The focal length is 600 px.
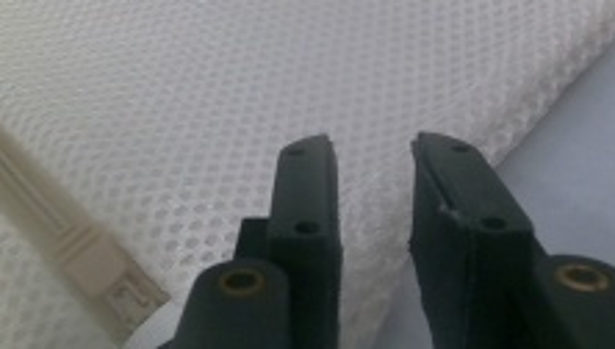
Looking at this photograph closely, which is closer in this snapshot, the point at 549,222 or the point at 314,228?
the point at 314,228

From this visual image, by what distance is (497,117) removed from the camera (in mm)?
131

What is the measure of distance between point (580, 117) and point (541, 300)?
0.101 meters

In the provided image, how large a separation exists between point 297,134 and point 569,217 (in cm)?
6.6

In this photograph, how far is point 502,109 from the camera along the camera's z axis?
0.435 ft

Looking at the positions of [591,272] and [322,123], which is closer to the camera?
[591,272]

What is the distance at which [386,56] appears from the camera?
5.94 inches

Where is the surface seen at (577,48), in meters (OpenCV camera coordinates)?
(0.070, -0.033, 0.153)

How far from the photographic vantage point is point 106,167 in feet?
0.452

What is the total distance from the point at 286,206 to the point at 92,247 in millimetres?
55

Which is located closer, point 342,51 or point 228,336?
point 228,336

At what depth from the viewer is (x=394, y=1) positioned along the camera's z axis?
164 mm

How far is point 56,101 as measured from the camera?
0.525ft

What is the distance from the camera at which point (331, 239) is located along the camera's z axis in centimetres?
7.6

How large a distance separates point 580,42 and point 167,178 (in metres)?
0.109

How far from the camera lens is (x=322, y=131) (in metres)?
0.136

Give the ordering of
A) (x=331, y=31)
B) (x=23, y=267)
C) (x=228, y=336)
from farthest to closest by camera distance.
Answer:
(x=331, y=31) → (x=23, y=267) → (x=228, y=336)

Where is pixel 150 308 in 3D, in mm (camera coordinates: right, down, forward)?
(-27, 23, 105)

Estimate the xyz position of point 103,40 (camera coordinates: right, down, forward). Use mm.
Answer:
(-58, -38, 171)

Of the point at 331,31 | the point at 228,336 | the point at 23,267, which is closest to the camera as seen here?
the point at 228,336

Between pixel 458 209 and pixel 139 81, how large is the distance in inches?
4.26

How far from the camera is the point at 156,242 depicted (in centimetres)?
11.9

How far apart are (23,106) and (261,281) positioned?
0.119 m
